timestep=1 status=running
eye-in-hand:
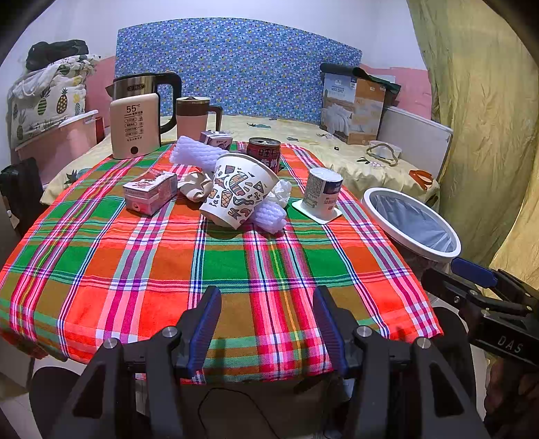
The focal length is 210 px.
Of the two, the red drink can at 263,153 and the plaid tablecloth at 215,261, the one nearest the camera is the plaid tablecloth.
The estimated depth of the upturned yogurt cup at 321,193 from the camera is 11.0 inches.
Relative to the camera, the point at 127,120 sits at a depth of 15.1 inches.
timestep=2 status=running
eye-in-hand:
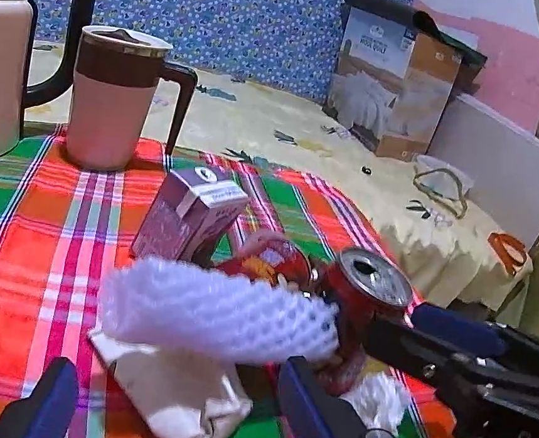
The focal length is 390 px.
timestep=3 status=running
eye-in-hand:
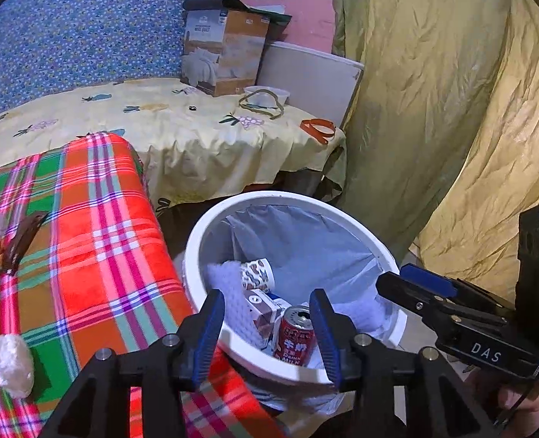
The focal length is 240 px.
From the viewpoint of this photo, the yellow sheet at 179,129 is 23.3 inches away.
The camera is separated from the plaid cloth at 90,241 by 6.9 inches.
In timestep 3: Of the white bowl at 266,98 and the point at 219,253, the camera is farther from the white bowl at 266,98.
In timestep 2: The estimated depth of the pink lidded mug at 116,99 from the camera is 12.6 inches.
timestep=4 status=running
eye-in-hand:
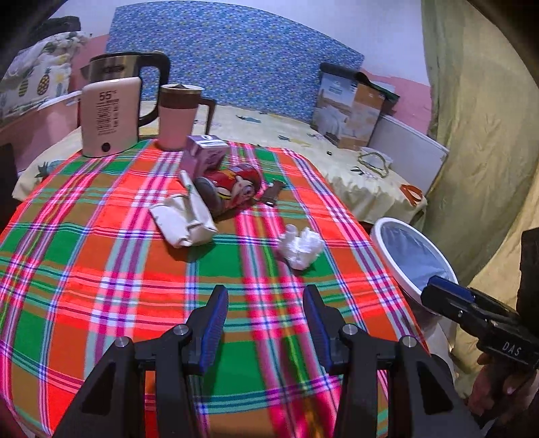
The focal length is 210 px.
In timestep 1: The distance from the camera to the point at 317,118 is 63.6 inches.
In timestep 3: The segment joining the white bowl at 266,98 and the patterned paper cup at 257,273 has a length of 38.1 inches.
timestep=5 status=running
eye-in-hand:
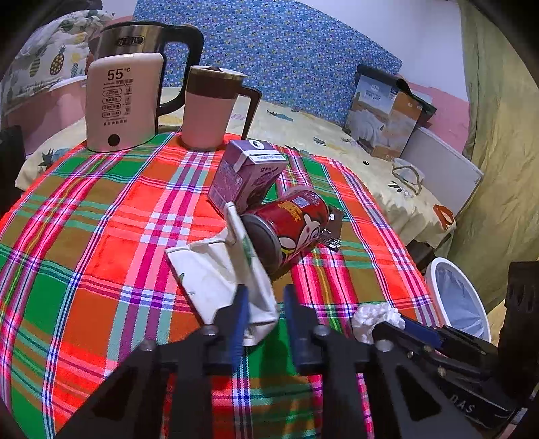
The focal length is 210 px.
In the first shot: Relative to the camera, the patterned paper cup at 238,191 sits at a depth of 9.0 inches.
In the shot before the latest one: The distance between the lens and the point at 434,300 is 4.5 inches.
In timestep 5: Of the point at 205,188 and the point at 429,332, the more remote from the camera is the point at 205,188.
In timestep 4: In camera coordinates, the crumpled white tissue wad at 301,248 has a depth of 8.1 inches.
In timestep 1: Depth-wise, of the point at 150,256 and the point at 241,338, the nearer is the point at 241,338.
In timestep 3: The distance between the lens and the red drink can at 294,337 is 9.6 inches.
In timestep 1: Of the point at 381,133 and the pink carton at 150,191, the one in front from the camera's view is the pink carton at 150,191.
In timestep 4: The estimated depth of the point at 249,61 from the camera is 40.8 inches.
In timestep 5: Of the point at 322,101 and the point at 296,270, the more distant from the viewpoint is the point at 322,101.
